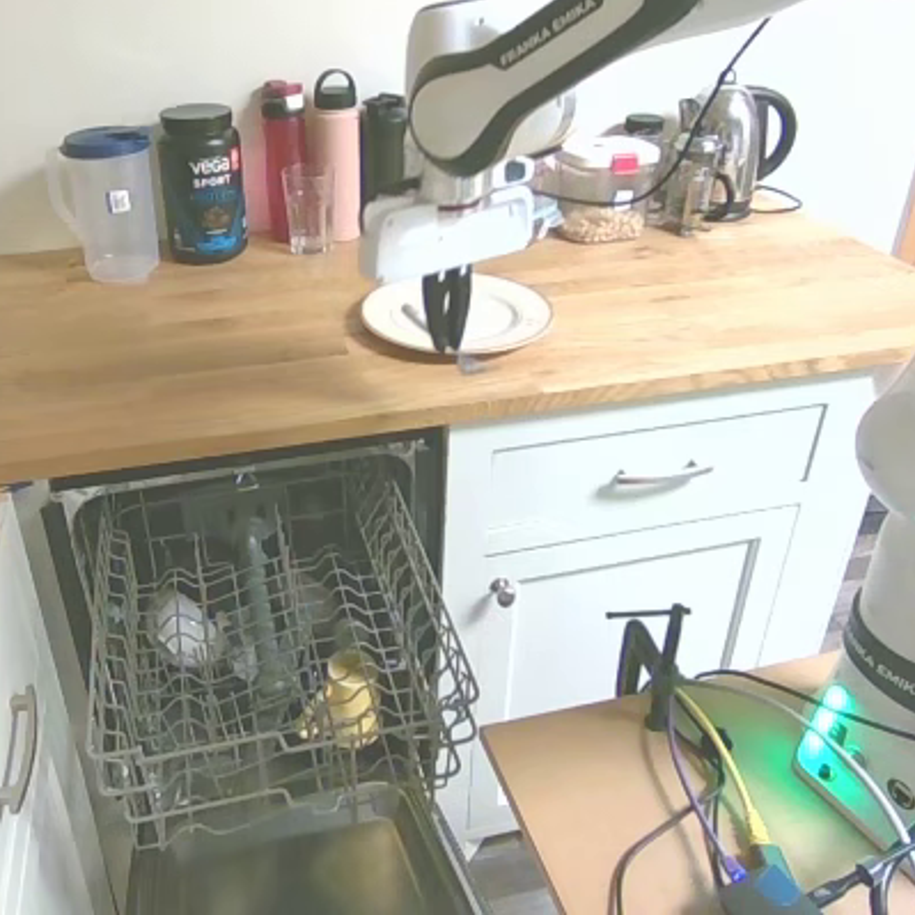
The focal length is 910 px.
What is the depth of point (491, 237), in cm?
94.6
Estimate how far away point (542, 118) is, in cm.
76.2
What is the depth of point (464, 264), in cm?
95.0
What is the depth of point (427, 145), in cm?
75.2
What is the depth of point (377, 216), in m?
0.878
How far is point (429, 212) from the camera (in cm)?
89.4
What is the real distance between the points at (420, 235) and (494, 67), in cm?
22.9
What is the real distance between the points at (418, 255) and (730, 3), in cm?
36.7
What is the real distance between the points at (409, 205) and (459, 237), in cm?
7.2
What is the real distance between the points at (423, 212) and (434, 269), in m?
0.064
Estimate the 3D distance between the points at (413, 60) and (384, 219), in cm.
14.7
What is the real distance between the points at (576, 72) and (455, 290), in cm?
32.5
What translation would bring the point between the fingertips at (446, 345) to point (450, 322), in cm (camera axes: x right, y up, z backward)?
0.2, 2.4, 2.4
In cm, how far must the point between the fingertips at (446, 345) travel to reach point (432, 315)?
4.1
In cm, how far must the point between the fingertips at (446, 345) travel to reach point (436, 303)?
6.0
